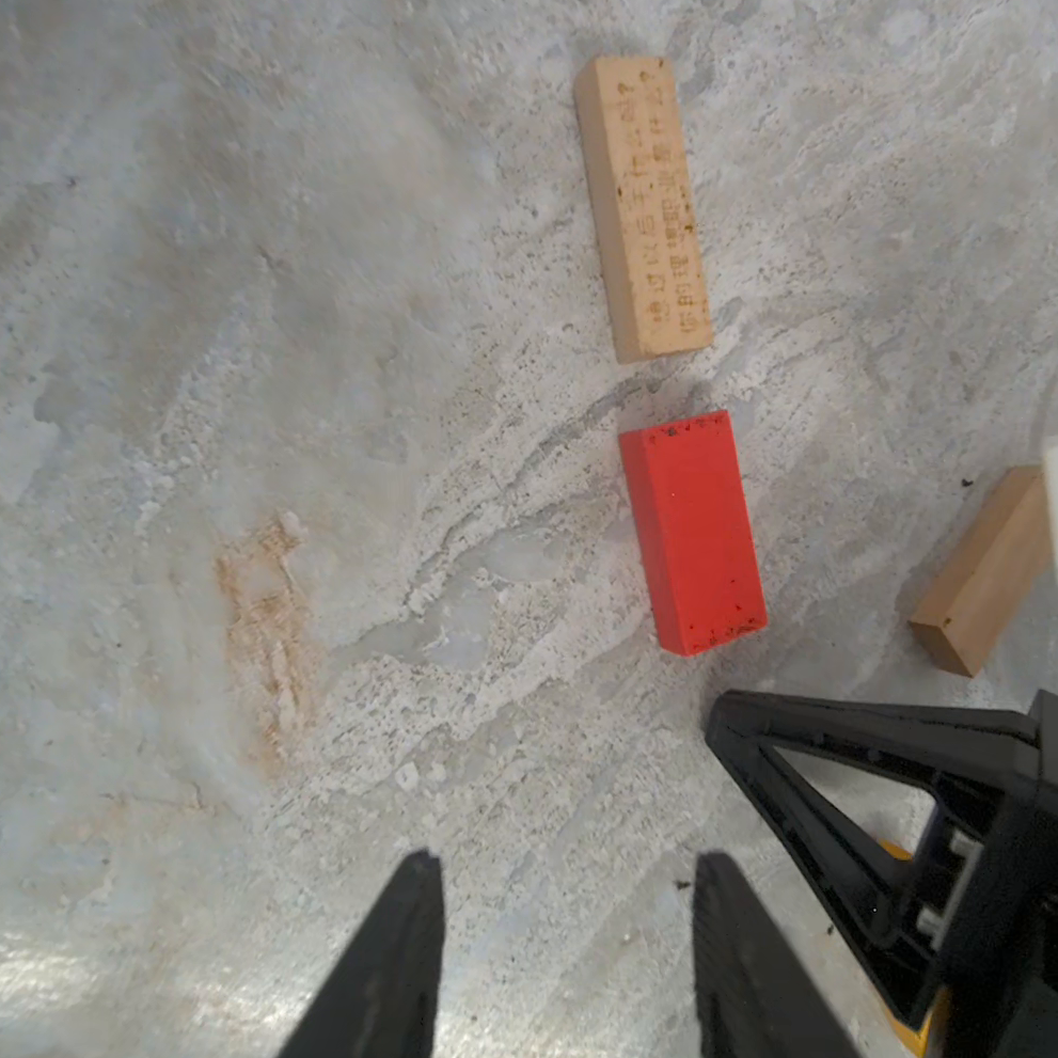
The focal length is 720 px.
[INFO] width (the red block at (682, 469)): 1.2 in.
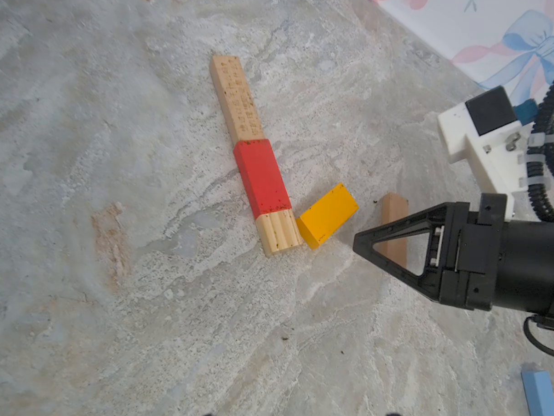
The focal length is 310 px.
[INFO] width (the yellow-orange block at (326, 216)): 1.1 in.
